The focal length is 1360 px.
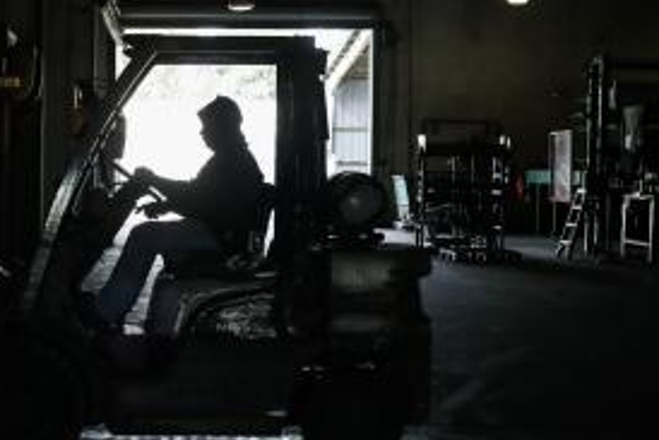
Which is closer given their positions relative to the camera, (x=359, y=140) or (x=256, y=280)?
(x=256, y=280)

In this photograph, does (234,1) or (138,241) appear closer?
(138,241)

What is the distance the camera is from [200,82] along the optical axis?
51234mm

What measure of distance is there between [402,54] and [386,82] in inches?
29.6

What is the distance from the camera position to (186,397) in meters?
6.90

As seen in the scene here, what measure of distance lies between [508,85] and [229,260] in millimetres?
24869

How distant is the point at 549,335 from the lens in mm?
12513

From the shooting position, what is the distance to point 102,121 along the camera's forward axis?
6.53 m

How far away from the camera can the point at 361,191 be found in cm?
663

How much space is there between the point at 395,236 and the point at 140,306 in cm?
1662

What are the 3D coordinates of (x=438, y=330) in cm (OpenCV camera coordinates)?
(99, 101, 1268)

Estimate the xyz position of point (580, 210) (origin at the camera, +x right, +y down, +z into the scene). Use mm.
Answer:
(4176, -157, 23652)

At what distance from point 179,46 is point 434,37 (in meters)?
24.7

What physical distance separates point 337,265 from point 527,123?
25.2 m

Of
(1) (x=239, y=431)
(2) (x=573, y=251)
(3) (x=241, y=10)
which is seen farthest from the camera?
(3) (x=241, y=10)

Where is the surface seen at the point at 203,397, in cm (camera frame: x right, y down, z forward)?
(-64, 90, 687)

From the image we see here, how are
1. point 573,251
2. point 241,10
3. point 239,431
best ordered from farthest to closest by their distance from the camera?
point 241,10, point 573,251, point 239,431

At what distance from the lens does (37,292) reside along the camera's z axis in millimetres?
6647

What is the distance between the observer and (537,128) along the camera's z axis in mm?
31352

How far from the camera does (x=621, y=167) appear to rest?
2321 centimetres

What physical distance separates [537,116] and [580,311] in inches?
675

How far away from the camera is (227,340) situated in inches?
262
